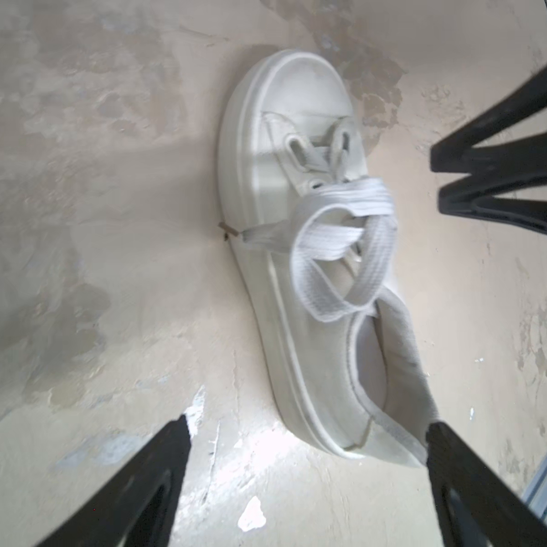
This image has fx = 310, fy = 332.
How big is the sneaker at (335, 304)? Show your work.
Physical span: about 22.2 cm
Edges: (264, 59), (380, 458)
Apparent span = sqrt((380 - 264)^2 + (458 - 59)^2) = 416 px
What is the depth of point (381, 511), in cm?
23.5
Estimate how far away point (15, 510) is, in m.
0.139
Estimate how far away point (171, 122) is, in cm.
19.6
